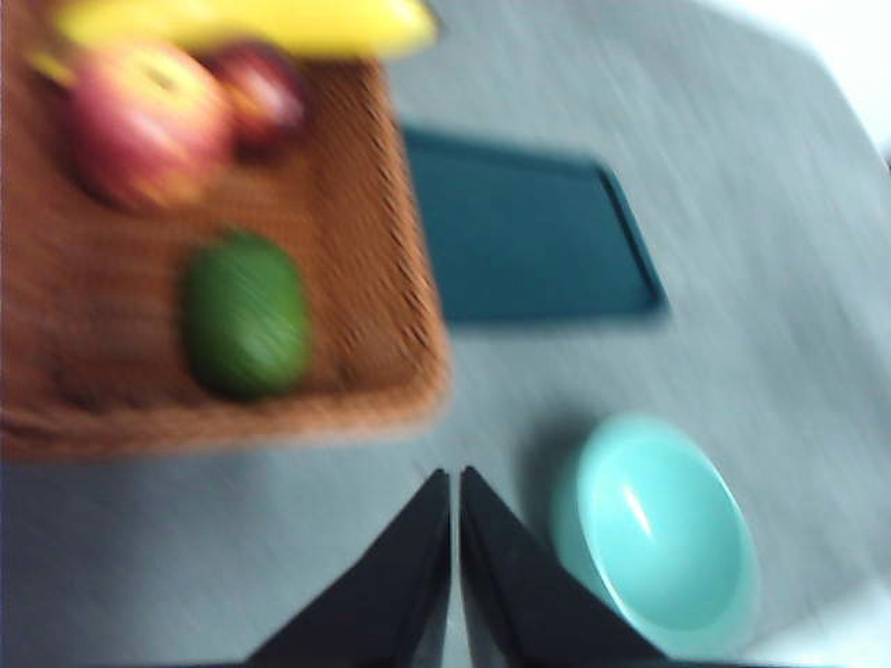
Of the avocado and the darker fruit, the one the claw is nearest to is the avocado.
